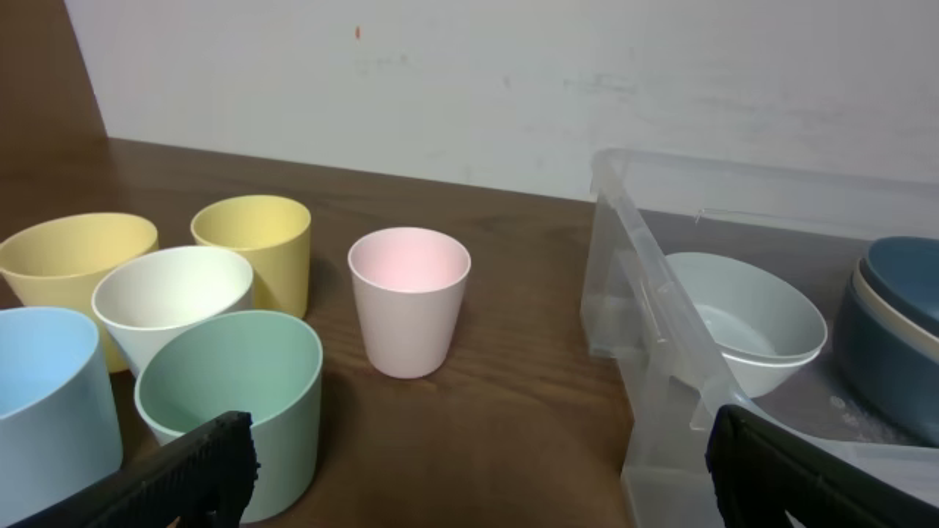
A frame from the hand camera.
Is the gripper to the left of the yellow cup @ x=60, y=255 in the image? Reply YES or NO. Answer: NO.
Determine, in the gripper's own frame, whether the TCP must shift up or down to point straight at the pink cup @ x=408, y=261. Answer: In the gripper's own frame, the vertical direction toward the pink cup @ x=408, y=261 is down.
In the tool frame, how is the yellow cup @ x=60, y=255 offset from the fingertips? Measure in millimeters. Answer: The gripper should go 264mm left, 56mm down and 203mm forward.
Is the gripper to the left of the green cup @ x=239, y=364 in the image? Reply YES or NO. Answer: NO.
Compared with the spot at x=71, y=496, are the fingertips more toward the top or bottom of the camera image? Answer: The fingertips are closer to the top edge than the spot at x=71, y=496.
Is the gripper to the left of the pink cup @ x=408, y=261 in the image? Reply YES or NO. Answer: NO.
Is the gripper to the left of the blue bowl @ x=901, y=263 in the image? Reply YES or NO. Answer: YES.
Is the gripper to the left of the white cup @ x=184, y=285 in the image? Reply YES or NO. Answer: NO.
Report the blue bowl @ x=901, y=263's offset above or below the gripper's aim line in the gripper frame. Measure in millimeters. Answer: For the arm to point straight at the blue bowl @ x=901, y=263, its up/down shift in the end effector's frame is 73mm down.
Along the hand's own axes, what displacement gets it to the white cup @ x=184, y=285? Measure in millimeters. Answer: The hand-frame displacement from the fingertips to the white cup @ x=184, y=285 is 178mm left, 67mm down and 185mm forward.
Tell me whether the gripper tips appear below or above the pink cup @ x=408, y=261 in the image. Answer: The gripper tips appear below the pink cup @ x=408, y=261 in the image.
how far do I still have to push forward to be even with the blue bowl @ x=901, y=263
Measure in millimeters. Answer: It's 229mm.
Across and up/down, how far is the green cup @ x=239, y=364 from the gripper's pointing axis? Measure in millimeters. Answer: To line the gripper up with the green cup @ x=239, y=364 in its own frame, it should move 124mm left and 87mm down.
